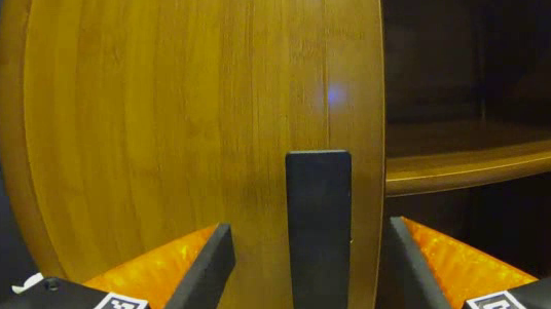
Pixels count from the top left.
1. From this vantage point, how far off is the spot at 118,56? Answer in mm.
Roughly 182 millimeters.
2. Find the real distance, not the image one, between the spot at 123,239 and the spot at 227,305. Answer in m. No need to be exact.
Just about 0.09 meters.
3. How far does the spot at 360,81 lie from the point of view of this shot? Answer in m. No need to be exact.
Close to 0.17 meters.
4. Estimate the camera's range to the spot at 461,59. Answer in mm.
Estimated at 462 millimeters.
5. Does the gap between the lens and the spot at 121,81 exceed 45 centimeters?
no
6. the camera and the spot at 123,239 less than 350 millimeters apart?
yes
